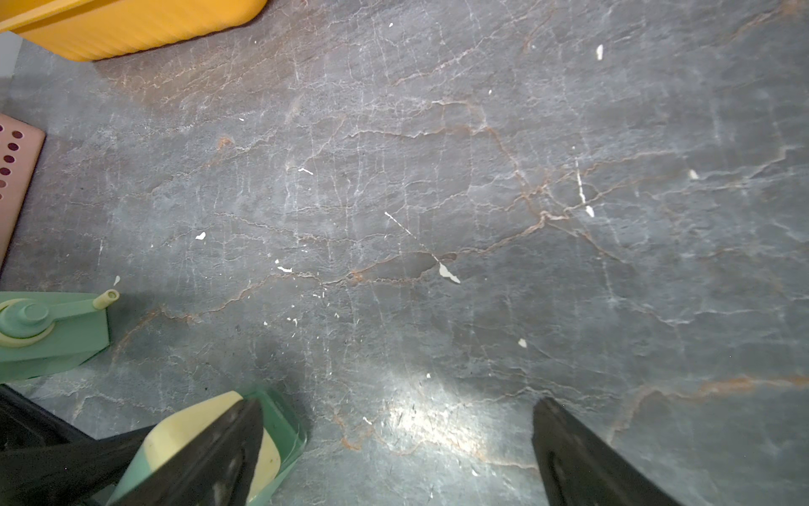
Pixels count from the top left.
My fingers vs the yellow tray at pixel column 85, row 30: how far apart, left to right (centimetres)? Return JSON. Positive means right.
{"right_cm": -31.1}
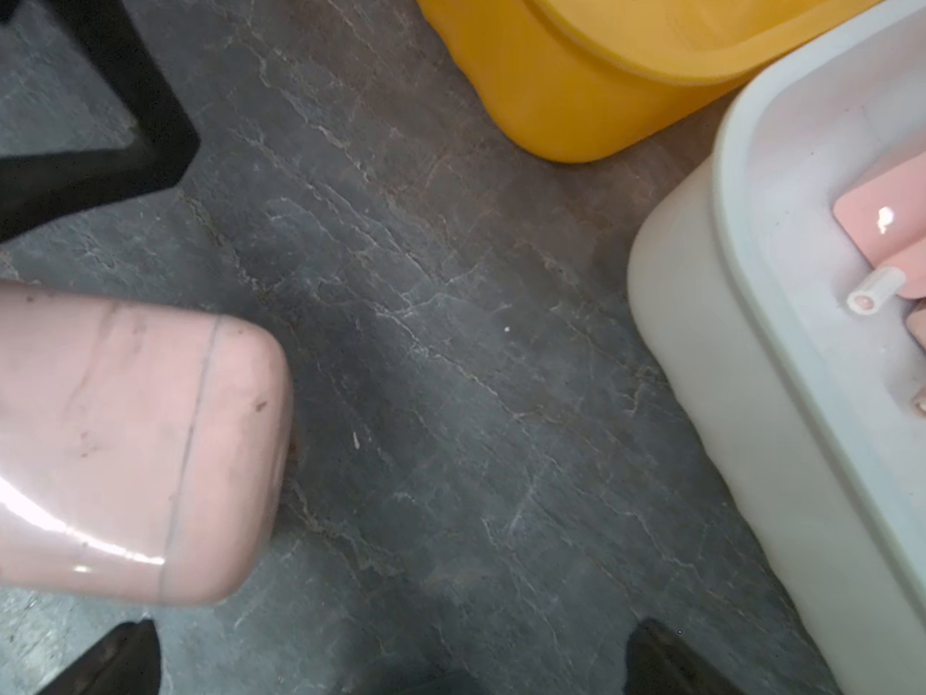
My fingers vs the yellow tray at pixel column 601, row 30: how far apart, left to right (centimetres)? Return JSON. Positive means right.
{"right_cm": 5.7}
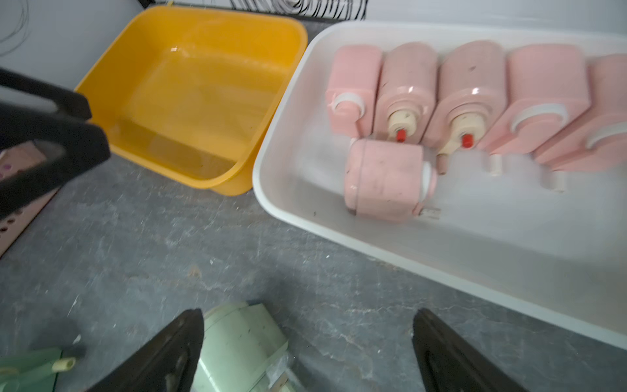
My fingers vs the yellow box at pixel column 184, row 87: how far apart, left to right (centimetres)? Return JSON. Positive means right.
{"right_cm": -22.9}
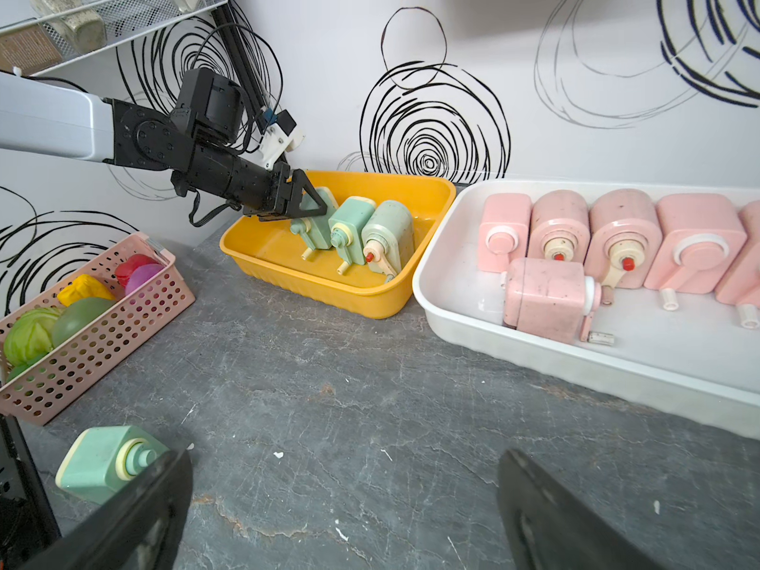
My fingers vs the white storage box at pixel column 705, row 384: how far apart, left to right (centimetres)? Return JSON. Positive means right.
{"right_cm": 25.1}
